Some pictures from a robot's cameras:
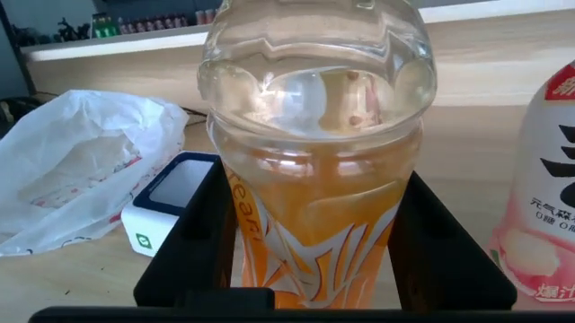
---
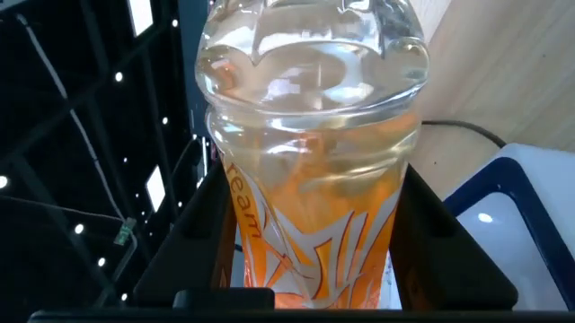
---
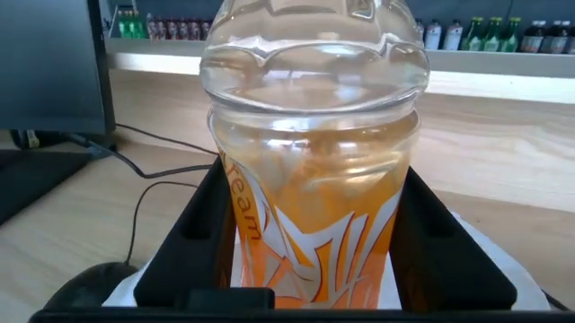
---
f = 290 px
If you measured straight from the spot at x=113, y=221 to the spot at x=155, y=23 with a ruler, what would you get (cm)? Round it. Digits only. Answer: 160
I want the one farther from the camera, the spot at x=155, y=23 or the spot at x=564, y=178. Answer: spot at x=155, y=23
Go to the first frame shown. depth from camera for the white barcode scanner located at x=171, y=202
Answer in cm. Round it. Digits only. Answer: 29
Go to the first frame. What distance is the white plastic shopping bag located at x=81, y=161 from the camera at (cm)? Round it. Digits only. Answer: 54
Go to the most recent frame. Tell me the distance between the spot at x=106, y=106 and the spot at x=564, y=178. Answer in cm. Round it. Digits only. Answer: 54
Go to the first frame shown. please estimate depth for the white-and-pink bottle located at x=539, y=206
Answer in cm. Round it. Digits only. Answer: 17
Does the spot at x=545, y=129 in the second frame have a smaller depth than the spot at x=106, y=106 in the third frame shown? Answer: Yes.
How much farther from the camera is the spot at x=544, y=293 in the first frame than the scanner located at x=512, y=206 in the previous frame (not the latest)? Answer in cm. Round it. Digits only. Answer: 5
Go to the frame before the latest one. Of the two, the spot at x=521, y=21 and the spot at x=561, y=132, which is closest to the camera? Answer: spot at x=561, y=132
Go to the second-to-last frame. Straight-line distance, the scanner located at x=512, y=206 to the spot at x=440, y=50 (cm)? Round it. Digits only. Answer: 31
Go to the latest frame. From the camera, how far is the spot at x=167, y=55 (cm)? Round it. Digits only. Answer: 32
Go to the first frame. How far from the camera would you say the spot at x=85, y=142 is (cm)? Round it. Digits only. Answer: 55
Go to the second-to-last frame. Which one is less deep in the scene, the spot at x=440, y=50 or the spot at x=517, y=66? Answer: spot at x=517, y=66
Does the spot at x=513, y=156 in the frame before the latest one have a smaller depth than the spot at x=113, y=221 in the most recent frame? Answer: Yes.
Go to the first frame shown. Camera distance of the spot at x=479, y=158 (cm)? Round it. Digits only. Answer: 39
